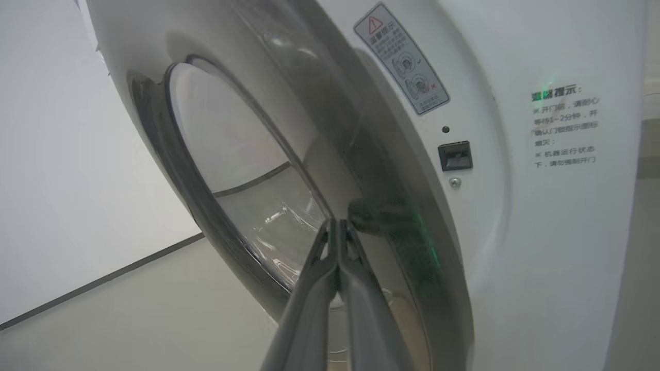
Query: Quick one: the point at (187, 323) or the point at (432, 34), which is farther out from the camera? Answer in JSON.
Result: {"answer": "point at (187, 323)"}
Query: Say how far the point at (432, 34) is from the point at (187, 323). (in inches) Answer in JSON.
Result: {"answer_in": 41.6}
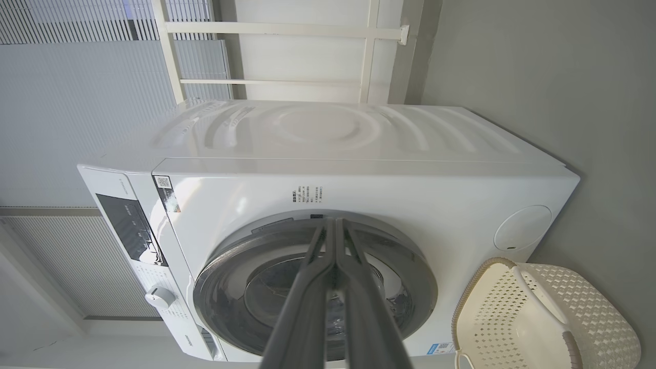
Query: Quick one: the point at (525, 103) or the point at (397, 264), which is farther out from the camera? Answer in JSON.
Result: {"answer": "point at (525, 103)"}
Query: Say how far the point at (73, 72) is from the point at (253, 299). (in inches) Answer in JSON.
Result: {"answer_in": 49.9}
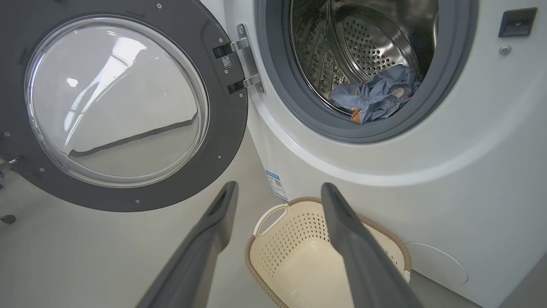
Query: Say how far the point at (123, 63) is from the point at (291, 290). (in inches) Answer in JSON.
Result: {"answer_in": 21.9}
